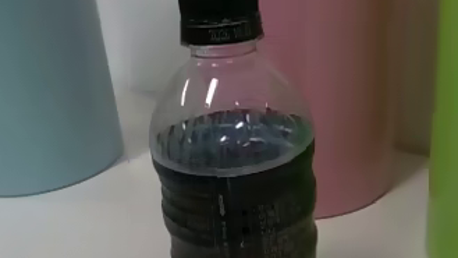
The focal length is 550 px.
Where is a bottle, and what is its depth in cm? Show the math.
Location: (231, 154)
Opposite edges: (163, 196), (312, 168)
Apparent size = √((312 - 163)² + (196 - 168)²) = 152 px
Real size ≈ 6.1 cm
Depth = focal length · real size / apparent size = 550 · 6.1 / 152 = 22.1 cm
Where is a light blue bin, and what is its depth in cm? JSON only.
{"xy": [29, 77], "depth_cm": 41.3}
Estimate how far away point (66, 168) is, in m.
0.460
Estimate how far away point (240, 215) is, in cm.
20.8
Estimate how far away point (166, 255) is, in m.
0.368
